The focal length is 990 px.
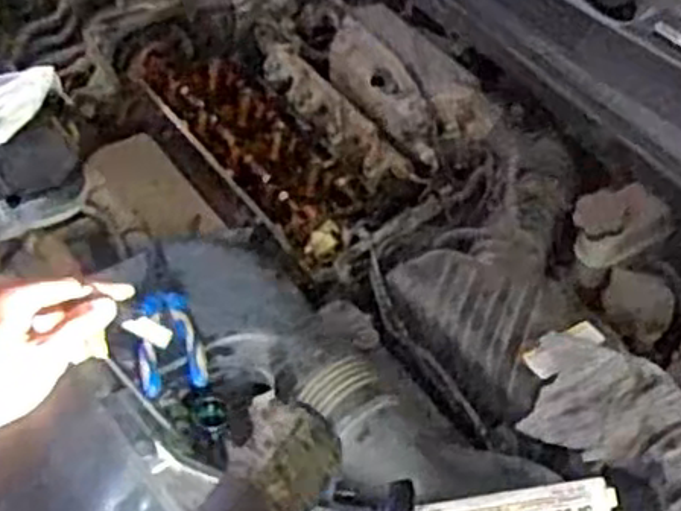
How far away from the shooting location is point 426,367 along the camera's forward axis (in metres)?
1.07

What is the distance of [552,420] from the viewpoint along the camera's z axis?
38.21 inches

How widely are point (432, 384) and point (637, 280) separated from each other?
0.964 ft

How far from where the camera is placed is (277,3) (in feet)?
5.75

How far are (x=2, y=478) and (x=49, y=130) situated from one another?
17.80 inches

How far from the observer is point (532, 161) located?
1270 mm

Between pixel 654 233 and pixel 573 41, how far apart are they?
0.25 metres

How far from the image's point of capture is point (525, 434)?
975 mm

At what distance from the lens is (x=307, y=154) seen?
1.42 meters

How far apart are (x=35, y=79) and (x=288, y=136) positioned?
1.191 feet

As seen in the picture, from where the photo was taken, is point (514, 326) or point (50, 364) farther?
point (514, 326)

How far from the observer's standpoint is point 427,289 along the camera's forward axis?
1092 millimetres

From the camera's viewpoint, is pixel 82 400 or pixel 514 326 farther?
pixel 514 326

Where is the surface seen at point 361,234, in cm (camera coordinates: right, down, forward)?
(2.5, -2.4, 118.3)

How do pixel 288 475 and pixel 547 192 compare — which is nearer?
pixel 288 475

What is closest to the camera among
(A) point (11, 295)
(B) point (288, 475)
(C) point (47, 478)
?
(B) point (288, 475)

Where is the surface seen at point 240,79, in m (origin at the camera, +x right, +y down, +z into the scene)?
(-0.154, -0.272, 1.552)

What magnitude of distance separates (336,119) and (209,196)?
0.24 meters

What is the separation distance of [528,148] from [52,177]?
58.8cm

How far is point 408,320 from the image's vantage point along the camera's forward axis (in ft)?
3.60

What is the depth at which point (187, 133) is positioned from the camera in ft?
4.78

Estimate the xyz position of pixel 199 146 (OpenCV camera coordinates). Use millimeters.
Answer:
(-200, -155, 1425)

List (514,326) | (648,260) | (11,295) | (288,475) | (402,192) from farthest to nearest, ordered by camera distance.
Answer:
(402,192), (648,260), (514,326), (11,295), (288,475)
